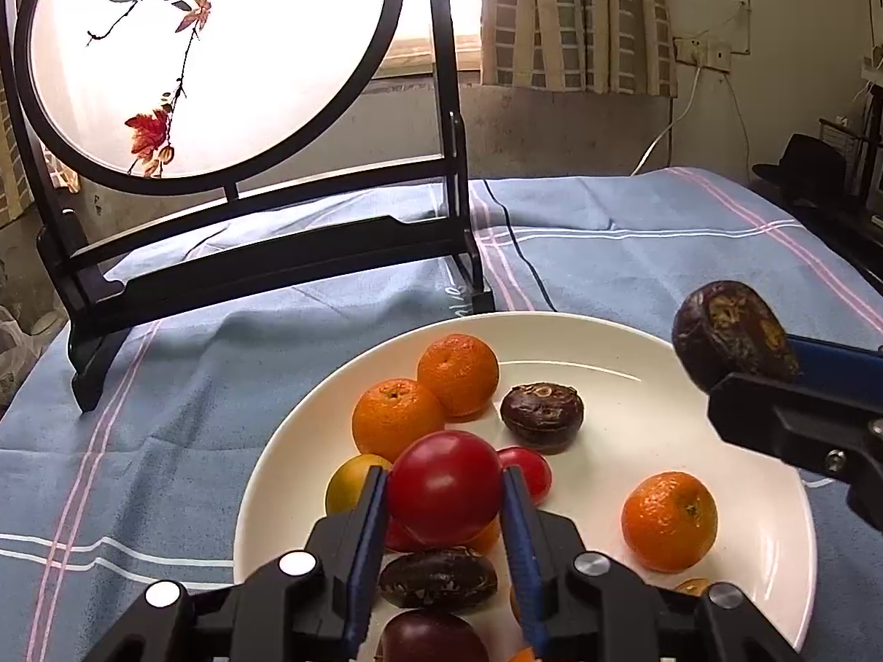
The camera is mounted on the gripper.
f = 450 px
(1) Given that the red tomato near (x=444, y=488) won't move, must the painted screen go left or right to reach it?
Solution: Right.
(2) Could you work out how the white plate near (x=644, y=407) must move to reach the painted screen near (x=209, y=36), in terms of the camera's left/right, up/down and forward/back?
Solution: Left 27.2 centimeters / up 24.9 centimeters / back 2.0 centimeters.
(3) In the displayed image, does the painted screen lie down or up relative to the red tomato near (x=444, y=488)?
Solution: Up.
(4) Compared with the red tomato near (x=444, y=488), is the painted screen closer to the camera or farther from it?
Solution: Farther.
